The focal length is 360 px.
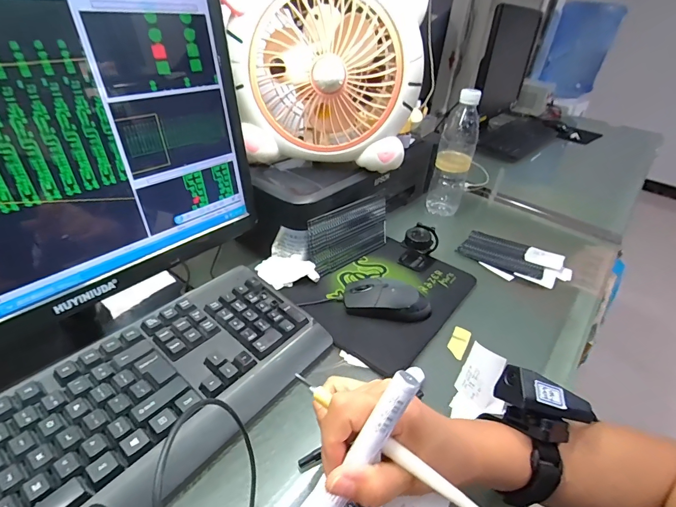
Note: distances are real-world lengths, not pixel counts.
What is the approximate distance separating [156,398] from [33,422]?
0.288 feet

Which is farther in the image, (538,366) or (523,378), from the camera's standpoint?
(538,366)

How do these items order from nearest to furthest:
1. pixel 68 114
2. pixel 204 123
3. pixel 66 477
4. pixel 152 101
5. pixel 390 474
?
1. pixel 390 474
2. pixel 66 477
3. pixel 68 114
4. pixel 152 101
5. pixel 204 123

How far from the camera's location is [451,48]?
170.4 cm

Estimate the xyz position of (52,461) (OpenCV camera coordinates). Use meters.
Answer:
(-0.214, 0.156, 0.272)

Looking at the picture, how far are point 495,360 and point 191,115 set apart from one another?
0.41m

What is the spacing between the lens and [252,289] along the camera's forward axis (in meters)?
0.44

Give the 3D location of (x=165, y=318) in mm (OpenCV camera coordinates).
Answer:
(-184, 69, 387)

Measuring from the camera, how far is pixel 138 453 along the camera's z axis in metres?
0.29

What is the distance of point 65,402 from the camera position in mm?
305

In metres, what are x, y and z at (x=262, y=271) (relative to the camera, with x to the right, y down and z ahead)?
(-0.108, 0.025, 0.518)

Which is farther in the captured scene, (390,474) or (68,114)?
(68,114)

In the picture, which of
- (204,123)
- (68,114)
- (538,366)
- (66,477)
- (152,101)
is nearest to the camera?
(66,477)

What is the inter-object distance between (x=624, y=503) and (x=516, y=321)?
9.58 inches

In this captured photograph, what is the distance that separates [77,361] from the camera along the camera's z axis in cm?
33.4

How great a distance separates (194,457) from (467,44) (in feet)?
6.11

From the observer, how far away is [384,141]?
527mm

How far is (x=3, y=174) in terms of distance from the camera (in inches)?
11.38

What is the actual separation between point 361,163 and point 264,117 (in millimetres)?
152

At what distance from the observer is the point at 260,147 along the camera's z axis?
0.50 metres

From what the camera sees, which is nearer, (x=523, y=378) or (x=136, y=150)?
(x=523, y=378)

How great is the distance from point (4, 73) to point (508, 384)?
45.4 cm

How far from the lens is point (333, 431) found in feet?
0.72
